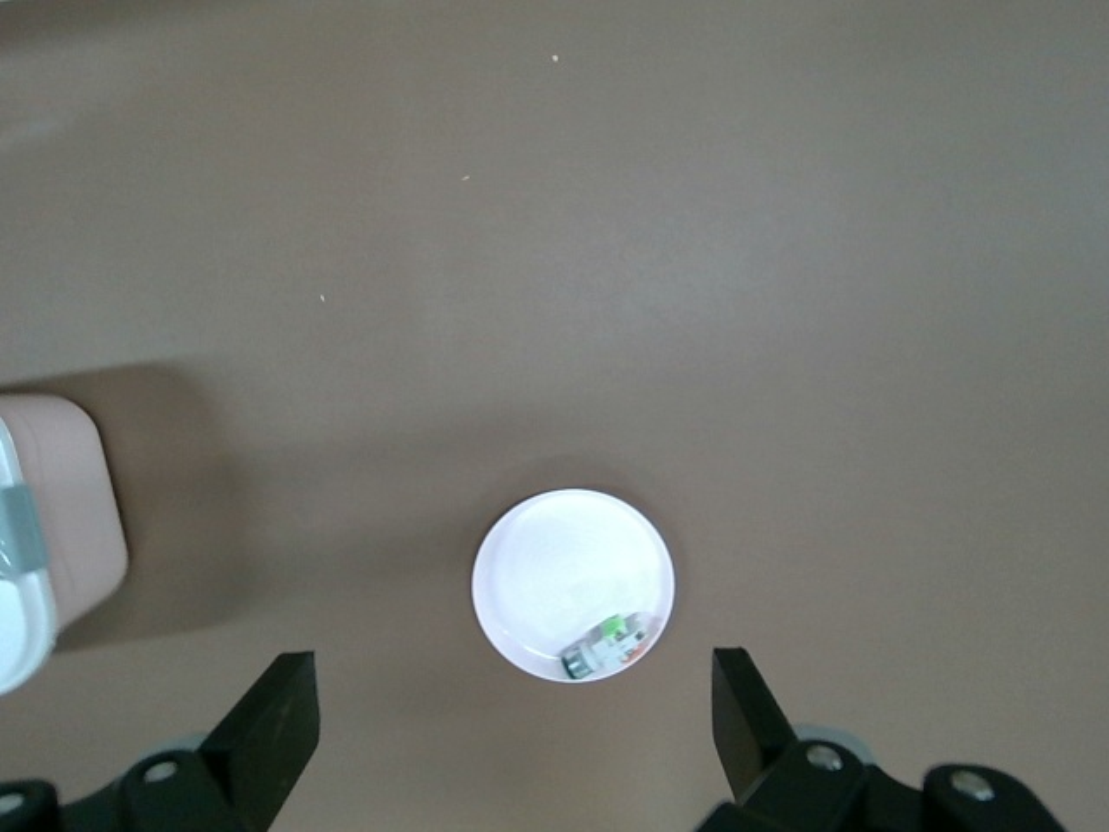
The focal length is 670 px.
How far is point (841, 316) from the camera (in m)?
0.604
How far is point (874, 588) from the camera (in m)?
0.633
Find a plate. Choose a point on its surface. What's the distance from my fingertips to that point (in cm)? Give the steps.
Where the fingertips would meet: pixel (514, 662), depth ≈ 16.4 cm
Plate: pixel (572, 588), depth ≈ 63.1 cm
Ahead = object depth - fingertip depth = 63.1 - 16.4 = 46.7 cm
Right of the fingertips ≈ 2.4 cm
Down from the fingertips ≈ 10.0 cm
Distance = sqrt(ahead^2 + right^2 + down^2) = sqrt(46.7^2 + 2.4^2 + 10.0^2) = 47.8 cm
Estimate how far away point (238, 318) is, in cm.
60.5
